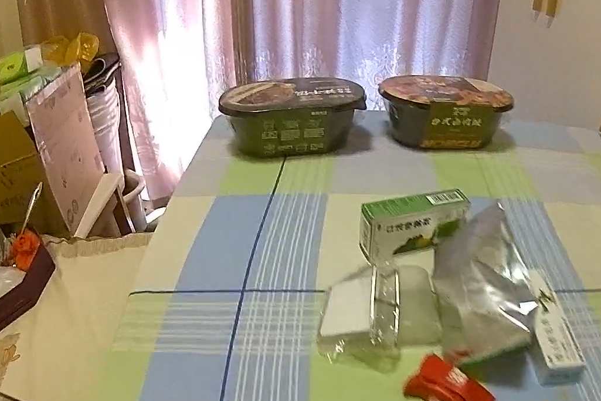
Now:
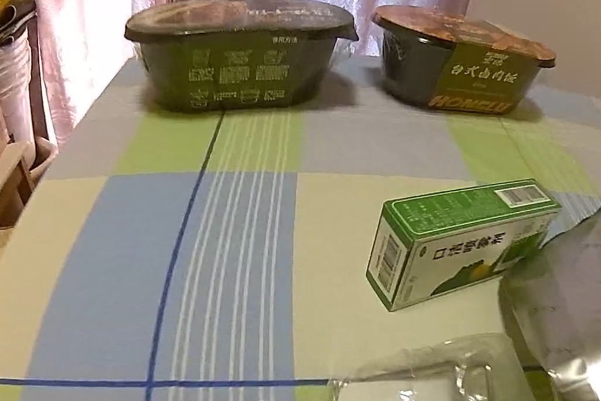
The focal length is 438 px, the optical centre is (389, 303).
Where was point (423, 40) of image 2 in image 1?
[409, 104]
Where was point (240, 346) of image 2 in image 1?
[289, 276]
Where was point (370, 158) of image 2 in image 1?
[374, 184]
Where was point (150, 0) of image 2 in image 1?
[221, 55]
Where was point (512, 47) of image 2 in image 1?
[474, 101]
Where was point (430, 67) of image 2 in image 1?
[416, 121]
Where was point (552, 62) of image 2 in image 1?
[510, 106]
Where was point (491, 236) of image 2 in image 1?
[421, 220]
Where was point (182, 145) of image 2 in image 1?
[259, 179]
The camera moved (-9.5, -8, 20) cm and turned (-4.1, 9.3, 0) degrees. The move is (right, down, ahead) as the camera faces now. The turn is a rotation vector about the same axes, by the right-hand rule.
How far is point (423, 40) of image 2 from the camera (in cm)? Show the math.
In image 1: (409, 104)
Lens distortion: too large to triangulate
Estimated depth ≈ 35.2 cm
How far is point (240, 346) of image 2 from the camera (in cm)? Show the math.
In image 1: (289, 276)
Lens distortion: too large to triangulate
Estimated depth ≈ 21.0 cm
